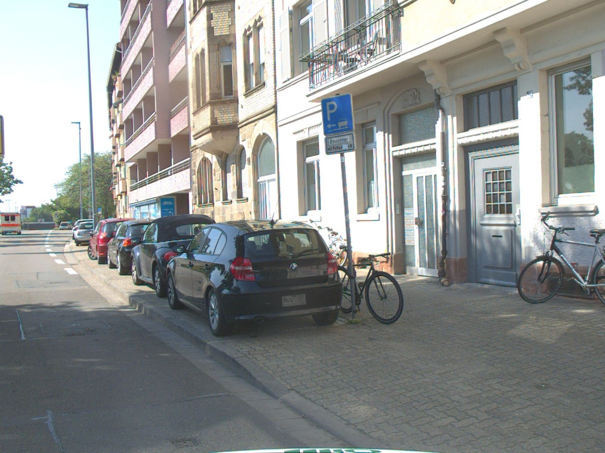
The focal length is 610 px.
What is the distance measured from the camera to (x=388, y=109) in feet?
43.5

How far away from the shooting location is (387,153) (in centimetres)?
1339

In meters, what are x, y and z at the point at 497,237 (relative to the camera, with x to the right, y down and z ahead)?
(3.43, 0.18, 10.74)

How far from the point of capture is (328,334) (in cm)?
777

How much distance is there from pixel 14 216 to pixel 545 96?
75.5 meters

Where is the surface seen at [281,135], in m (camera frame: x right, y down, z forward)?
(-0.63, -2.60, 18.29)

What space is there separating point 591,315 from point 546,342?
5.62ft

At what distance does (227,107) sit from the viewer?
21854 mm

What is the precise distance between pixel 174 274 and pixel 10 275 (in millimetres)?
11262

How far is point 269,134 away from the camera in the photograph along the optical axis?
1919 centimetres

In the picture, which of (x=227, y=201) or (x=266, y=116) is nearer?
(x=266, y=116)

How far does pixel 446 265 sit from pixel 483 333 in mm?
4363

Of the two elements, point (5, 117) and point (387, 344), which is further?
point (5, 117)

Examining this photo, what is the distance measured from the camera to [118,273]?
56.4 feet

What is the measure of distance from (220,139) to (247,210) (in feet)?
9.00

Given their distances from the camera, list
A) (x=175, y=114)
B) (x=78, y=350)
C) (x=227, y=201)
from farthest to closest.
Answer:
(x=175, y=114) > (x=227, y=201) > (x=78, y=350)

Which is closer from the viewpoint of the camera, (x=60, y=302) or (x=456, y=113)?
(x=456, y=113)

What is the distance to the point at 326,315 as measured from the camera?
328 inches

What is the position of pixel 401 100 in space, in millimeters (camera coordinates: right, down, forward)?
(2090, -2549, 12924)

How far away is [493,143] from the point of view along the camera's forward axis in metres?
10.7

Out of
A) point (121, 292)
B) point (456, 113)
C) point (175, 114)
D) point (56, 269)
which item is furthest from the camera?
point (175, 114)

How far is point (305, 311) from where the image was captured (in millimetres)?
7461

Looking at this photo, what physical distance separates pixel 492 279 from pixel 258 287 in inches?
208
